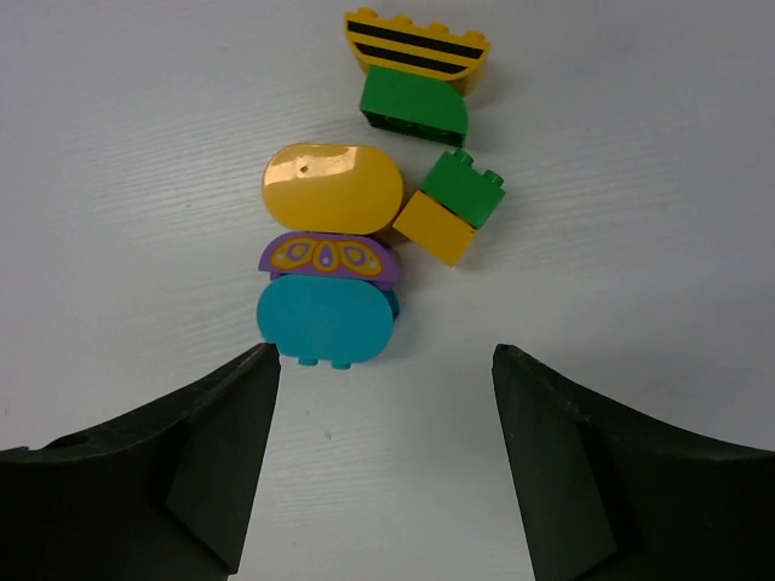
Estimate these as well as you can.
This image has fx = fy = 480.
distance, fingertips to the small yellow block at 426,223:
7 centimetres
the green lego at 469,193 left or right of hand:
right
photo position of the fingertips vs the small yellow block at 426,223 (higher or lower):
lower
